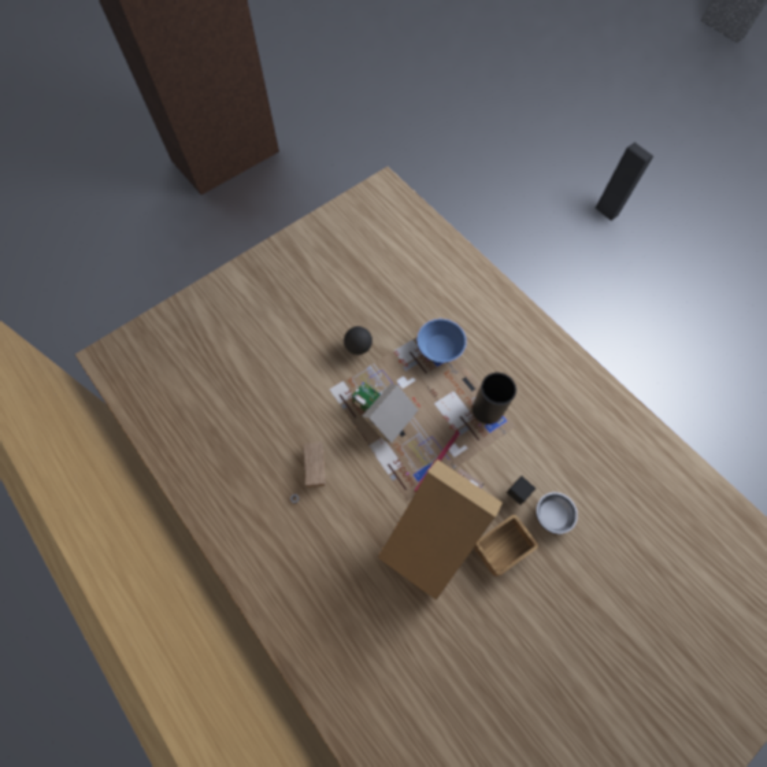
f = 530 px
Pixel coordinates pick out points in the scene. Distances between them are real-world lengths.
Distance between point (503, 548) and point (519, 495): 11 cm
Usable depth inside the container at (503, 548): 3 cm
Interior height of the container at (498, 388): 11 cm
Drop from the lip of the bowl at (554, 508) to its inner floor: 2 cm
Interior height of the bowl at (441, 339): 4 cm
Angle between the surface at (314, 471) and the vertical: 90 deg
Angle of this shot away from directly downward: 24 deg
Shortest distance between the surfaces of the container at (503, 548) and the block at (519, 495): 3 cm
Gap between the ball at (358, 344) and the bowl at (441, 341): 10 cm
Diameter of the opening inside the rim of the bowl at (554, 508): 8 cm
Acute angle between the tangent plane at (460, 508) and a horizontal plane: 49 deg
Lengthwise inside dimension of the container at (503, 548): 9 cm
